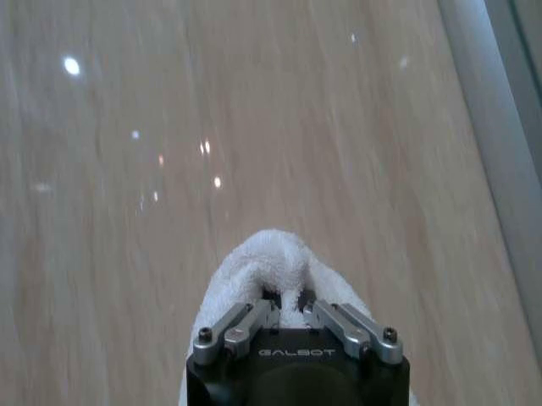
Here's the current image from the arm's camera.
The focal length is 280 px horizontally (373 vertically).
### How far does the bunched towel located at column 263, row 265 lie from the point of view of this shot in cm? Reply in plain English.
Somewhere near 19.8 cm.

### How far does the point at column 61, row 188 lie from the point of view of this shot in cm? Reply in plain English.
Somewhere near 25.1 cm.

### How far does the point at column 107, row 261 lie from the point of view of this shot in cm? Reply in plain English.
Somewhere near 24.4 cm.

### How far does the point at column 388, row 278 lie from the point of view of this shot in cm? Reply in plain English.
Somewhere near 25.5 cm.

